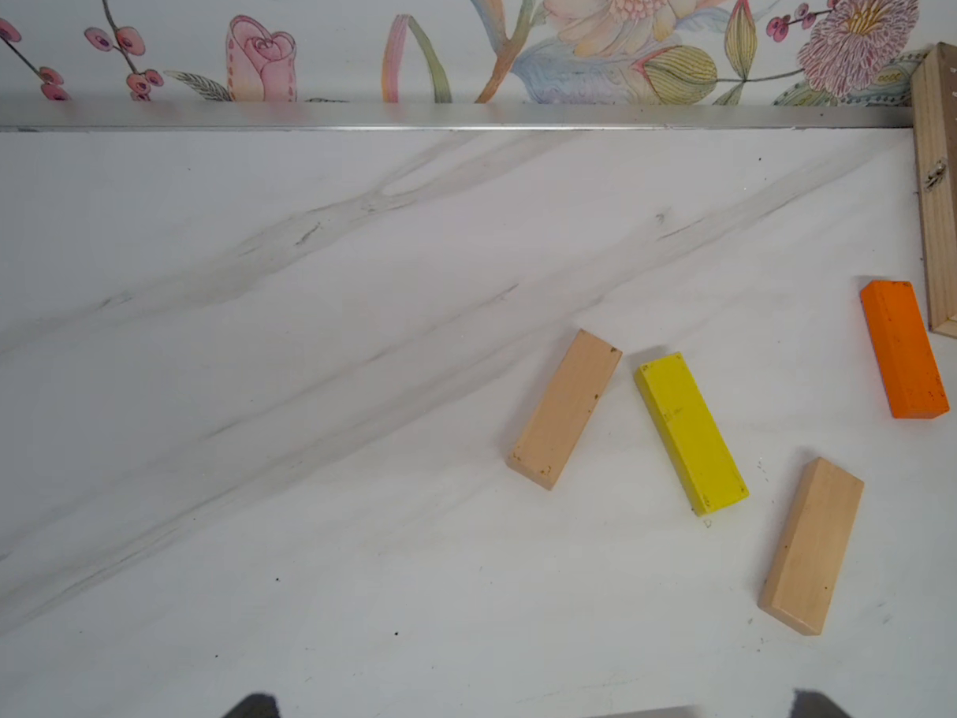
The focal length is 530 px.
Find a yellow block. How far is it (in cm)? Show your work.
Position in the image: (672, 396)
Endpoints: (654, 361), (724, 507)
Size in pixels = √((724 − 654)² + (507 − 361)²) = 162 px
Physical size ≈ 8.8 cm
Depth = focal length × physical size / size in pixels = 530 × 8.8 / 162 = 28.8 cm
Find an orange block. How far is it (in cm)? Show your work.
Position in the image: (899, 334)
Endpoints: (883, 281), (923, 418)
Size in pixels = √((923 − 883)² + (418 − 281)²) = 143 px
Physical size ≈ 9.0 cm
Depth = focal length × physical size / size in pixels = 530 × 9.0 / 143 = 33.4 cm
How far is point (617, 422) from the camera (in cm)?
31.5
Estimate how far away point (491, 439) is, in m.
0.303
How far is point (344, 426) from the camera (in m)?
0.296
